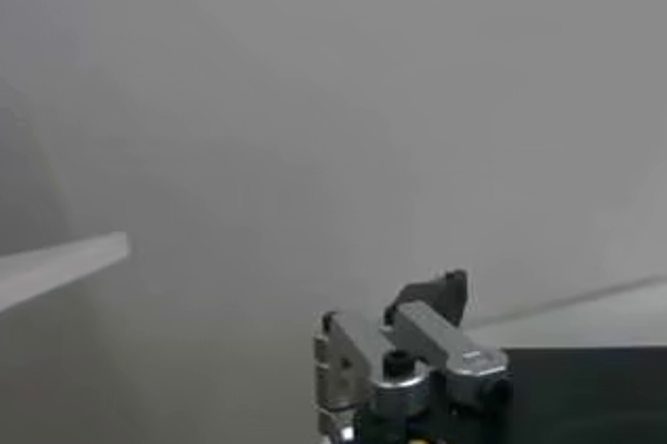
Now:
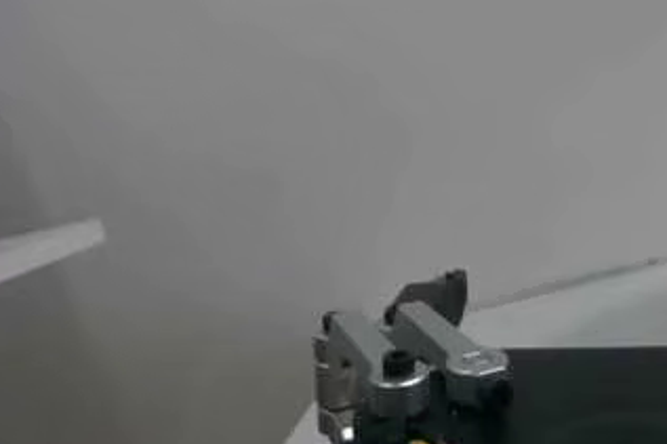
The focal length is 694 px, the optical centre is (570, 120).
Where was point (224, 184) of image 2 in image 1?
[246, 194]
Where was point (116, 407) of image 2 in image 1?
[139, 417]
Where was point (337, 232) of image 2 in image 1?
[360, 243]
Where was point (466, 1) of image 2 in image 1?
[490, 8]
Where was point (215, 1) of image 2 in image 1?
[237, 9]
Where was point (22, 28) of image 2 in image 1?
[45, 38]
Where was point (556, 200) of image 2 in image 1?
[582, 211]
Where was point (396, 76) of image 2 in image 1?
[419, 85]
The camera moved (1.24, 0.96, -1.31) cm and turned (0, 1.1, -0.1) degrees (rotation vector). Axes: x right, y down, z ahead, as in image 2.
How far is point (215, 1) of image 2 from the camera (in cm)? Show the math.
In image 1: (237, 9)
Lens distortion: small
Corrected for the turn = (237, 9) rotated by (0, -1.1, 0.1) degrees = (221, 7)
Shift in x = 221 - 215 = 6 px, too small to triangulate
Depth by eye ≈ 67.6 cm
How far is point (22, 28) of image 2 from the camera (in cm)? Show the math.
In image 1: (45, 38)
Lens distortion: too large to triangulate
Depth by eye ≈ 67.2 cm
